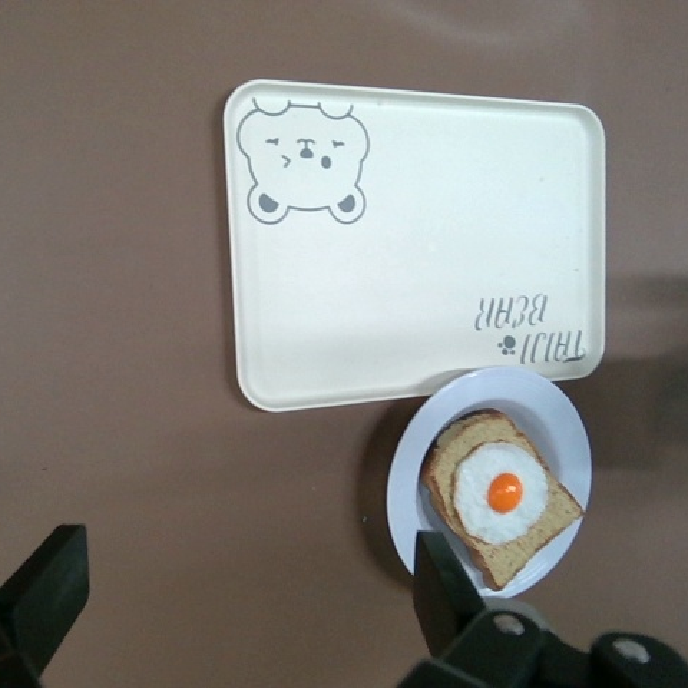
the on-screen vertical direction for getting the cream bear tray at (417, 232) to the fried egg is down
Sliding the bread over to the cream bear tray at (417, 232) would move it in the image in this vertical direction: up.
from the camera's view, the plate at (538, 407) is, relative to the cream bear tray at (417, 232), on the right.
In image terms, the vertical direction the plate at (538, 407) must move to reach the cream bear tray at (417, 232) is up.
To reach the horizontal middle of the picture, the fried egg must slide left.
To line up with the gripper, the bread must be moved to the left in this image.
